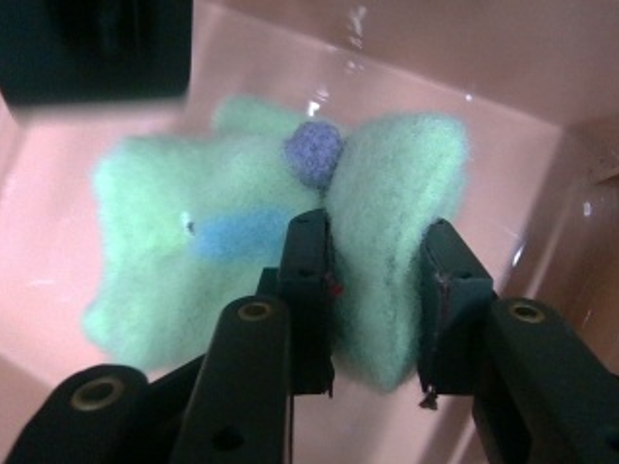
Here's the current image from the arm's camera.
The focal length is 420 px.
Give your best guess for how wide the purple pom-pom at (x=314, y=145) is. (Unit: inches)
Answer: around 0.5 in
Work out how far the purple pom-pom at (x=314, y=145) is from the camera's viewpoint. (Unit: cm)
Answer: around 9.5 cm
